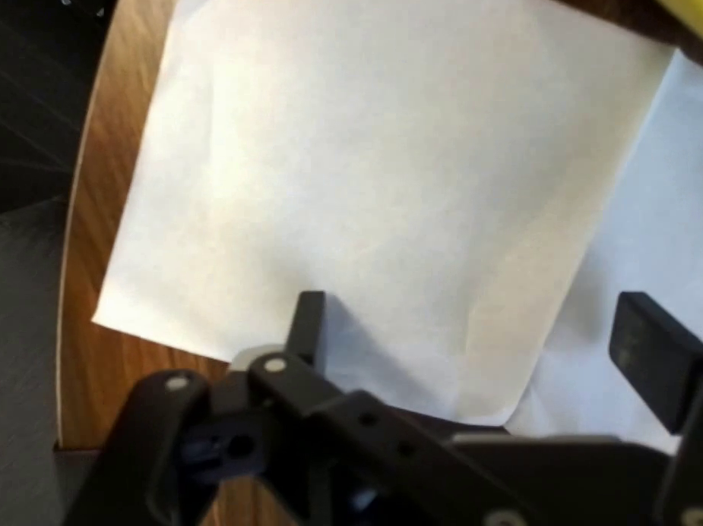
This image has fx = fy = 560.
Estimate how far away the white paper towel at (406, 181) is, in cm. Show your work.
Actual span ≈ 12.6 cm
Edges: (149, 114), (593, 231)
Span in pixels = √((593 - 149)² + (231 - 114)²) = 459 px
Distance = focal length × actual span / span in pixels = 560 × 12.6 / 459 = 15.4 cm
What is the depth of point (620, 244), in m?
0.165
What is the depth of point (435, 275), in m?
0.163
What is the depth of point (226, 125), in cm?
14.4
